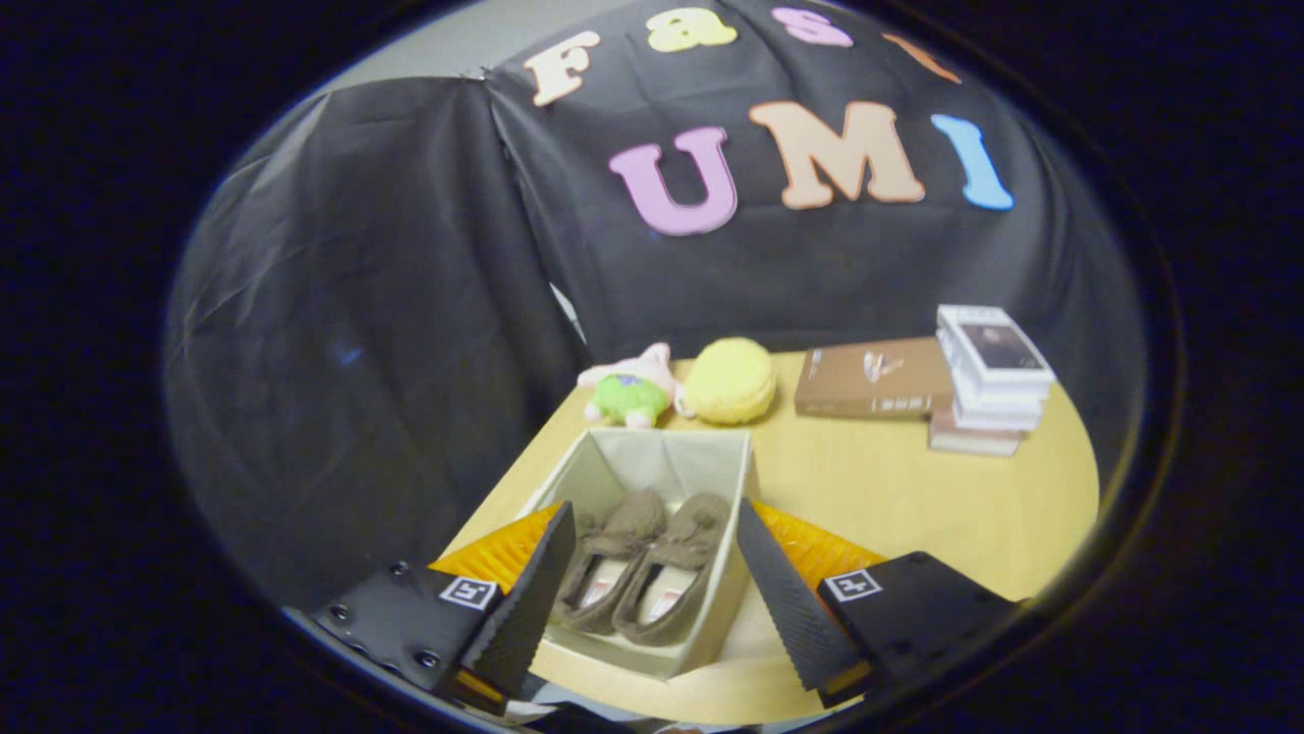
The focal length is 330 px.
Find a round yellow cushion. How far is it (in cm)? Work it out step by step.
Position in the image: (730, 383)
Opposite edges: (685, 381), (775, 381)
Span in the image = 775 - 685 = 90 px
Physical span ≈ 15.8 cm
Distance = focal length · physical span / span in the image = 330 · 15.8 / 90 = 57.9 cm
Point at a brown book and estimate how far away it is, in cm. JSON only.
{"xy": [876, 378], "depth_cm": 47.9}
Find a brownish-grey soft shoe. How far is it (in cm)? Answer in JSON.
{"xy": [636, 521], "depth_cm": 39.1}
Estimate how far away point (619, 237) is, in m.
0.87
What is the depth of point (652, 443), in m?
0.37
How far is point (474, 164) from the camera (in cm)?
68.2
